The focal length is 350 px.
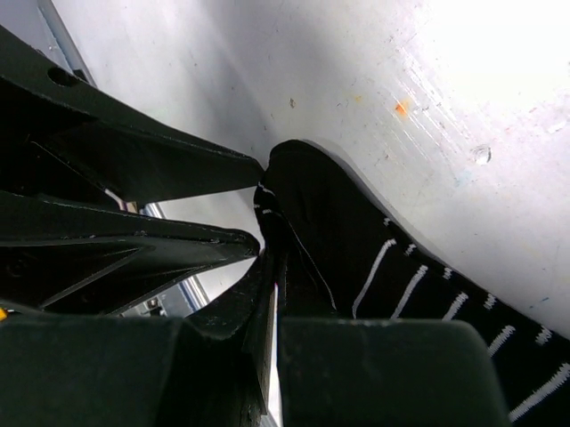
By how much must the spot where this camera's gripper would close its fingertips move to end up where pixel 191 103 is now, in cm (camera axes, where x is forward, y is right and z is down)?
(3.5, -4.8, -7.6)

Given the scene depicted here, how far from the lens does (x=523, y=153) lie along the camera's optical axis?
0.06 metres

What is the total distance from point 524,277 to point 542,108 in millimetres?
33

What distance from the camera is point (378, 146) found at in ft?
0.29

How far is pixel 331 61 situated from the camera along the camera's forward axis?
0.295ft

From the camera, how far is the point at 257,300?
8.8cm

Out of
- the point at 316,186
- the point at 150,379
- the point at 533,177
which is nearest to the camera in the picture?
the point at 150,379

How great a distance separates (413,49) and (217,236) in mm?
84

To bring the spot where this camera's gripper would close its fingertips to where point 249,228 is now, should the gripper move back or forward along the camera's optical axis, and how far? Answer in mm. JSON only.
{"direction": "forward", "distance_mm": 39}

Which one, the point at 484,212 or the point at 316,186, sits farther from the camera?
the point at 316,186

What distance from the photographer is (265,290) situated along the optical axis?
97 mm

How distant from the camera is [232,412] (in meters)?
0.06

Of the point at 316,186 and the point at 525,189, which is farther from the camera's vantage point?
the point at 316,186

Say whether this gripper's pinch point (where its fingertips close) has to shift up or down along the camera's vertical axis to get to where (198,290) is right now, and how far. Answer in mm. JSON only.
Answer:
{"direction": "down", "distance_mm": 66}

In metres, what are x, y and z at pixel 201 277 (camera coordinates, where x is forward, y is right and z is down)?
(0.339, -0.088, 0.063)

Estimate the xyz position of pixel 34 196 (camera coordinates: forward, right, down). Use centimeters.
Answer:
(13.6, -10.1, -0.6)

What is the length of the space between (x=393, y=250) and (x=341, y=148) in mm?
32

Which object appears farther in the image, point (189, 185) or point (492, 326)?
point (189, 185)

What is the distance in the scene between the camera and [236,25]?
0.12 m

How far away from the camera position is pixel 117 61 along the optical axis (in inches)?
11.18

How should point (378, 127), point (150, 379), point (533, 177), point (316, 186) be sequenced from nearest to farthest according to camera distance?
point (150, 379) → point (533, 177) → point (378, 127) → point (316, 186)

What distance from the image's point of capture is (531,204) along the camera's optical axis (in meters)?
0.06

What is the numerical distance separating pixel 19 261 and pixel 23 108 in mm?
54

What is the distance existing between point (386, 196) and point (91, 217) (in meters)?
0.09

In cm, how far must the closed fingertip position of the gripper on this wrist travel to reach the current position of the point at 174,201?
19.0

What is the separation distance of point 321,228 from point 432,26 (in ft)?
0.22

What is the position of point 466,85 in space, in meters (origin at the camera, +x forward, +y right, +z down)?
(0.064, 0.032, -0.023)
